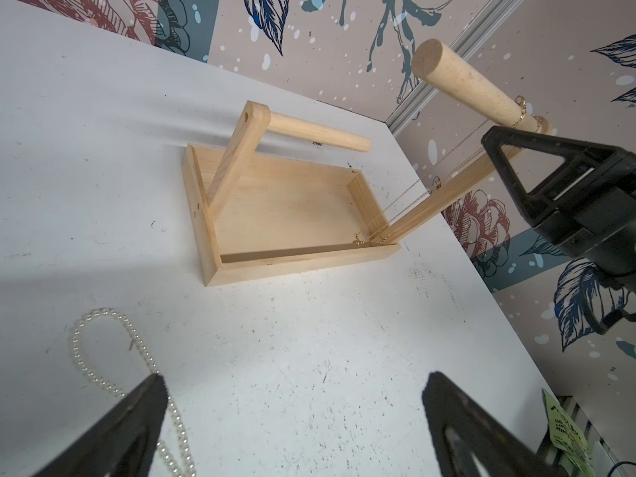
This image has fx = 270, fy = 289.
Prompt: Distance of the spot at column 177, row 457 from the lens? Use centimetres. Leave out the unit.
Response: 19.1

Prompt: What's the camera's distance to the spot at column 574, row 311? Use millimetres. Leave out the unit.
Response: 579

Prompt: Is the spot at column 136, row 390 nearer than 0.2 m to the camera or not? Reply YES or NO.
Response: YES

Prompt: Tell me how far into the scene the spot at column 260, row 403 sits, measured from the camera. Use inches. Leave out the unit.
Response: 9.5

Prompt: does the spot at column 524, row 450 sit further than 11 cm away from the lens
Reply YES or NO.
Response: NO

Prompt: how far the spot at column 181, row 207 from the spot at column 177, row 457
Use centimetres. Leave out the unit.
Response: 21.4

